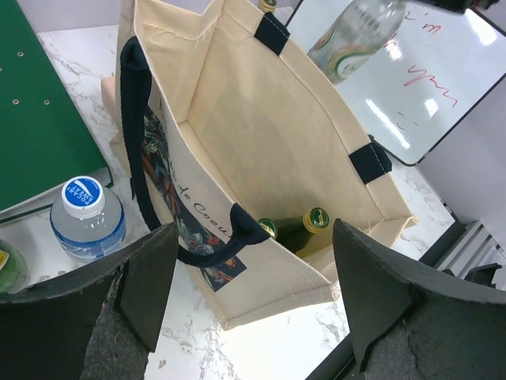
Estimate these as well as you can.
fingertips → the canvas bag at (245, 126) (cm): 32.5
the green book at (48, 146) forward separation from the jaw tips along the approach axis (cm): 20.8
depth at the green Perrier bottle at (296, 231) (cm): 36.9
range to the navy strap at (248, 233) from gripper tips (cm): 8.3
